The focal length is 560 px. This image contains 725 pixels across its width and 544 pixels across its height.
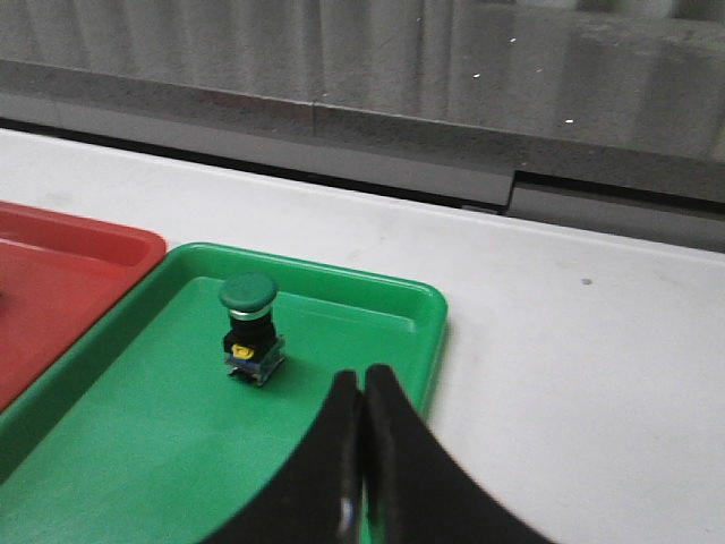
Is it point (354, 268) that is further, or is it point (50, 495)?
point (354, 268)

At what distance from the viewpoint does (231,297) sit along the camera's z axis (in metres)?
0.362

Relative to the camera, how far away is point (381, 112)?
0.584 m

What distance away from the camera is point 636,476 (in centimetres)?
35.2

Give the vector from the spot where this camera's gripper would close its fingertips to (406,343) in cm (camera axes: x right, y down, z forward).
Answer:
(3.4, 3.6, 32.5)

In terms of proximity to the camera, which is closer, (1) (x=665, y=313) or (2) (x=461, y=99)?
(1) (x=665, y=313)

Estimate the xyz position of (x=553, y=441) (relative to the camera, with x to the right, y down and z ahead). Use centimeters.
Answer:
(12.9, 12.1, 37.1)

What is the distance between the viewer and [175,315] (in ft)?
1.509

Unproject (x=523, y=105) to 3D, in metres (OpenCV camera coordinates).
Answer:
(0.180, -0.166, 0.611)

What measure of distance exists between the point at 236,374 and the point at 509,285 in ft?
0.836

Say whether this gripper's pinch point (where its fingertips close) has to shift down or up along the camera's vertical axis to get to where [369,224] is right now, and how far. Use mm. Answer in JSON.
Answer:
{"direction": "up", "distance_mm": 68}

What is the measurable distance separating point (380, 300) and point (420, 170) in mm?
208

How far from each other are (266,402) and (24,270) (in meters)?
0.277

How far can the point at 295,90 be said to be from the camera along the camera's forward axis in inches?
24.81

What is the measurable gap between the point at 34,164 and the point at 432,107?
47.7cm

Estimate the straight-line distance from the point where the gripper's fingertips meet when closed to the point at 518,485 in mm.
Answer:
269

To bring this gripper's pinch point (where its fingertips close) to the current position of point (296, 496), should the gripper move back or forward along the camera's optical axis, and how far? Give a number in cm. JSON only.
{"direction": "back", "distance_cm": 4.6}

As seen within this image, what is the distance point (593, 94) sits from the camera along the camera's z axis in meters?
0.646

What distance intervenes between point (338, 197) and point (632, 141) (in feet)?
0.999

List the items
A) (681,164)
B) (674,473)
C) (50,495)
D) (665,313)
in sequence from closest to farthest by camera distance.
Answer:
(50,495) < (674,473) < (665,313) < (681,164)

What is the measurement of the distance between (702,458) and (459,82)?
1.535ft

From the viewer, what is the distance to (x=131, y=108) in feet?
2.218

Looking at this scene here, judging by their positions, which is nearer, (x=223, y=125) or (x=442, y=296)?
(x=442, y=296)

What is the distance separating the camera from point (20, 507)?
1.047ft

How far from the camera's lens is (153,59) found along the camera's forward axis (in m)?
0.704

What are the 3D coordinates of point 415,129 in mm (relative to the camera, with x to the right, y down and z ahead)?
(58, -134, 579)

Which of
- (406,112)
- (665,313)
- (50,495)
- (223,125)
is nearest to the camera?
(50,495)
